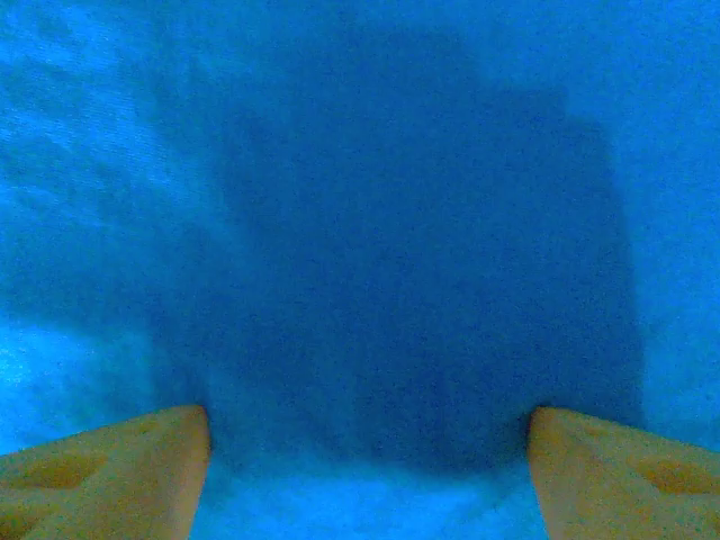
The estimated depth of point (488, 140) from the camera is eight centimetres.
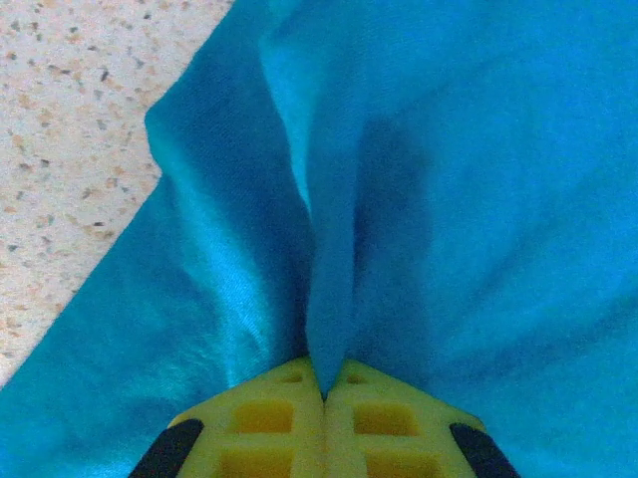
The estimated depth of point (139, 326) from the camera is ten centimetres.
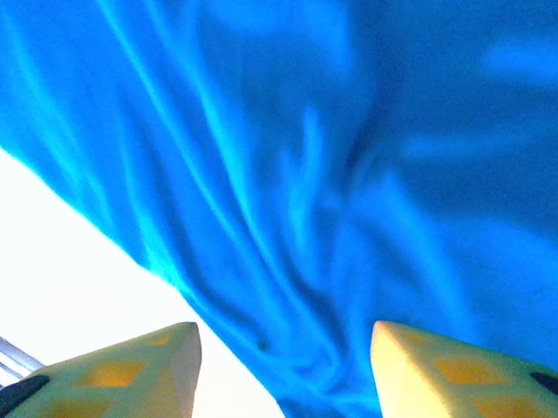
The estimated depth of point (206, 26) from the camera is fifteen centimetres.
